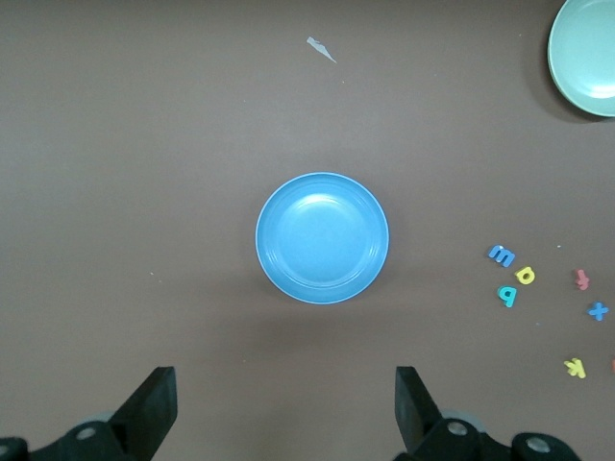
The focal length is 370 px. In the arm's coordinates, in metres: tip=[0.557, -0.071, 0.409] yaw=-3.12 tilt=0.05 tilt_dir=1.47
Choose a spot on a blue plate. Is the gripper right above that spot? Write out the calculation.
Blue plate: at (321, 226)
Where the gripper would land: (305, 239)
Offset right in the picture ≈ 0.024 m
Offset up in the picture ≈ 0.020 m
Picture right, in the arm's axes = (cos(yaw), sin(yaw)) = (cos(-3.12), sin(-3.12)) = (-1.000, -0.022)
Picture up, in the arm's axes = (-sin(yaw), cos(yaw)) = (0.022, -1.000)
Move = offset right * picture right + offset up * picture up = 0.024 * (-1.000, -0.022) + 0.020 * (0.022, -1.000) = (-0.024, -0.021) m
Target = tip + move = (0.557, -0.071) + (-0.024, -0.021) = (0.533, -0.092) m
Distance to move = sqrt((-0.024)^2 + (-0.021)^2) = 0.032 m
Lined up (within 0.02 m)? 0.032 >= 0.02, so no
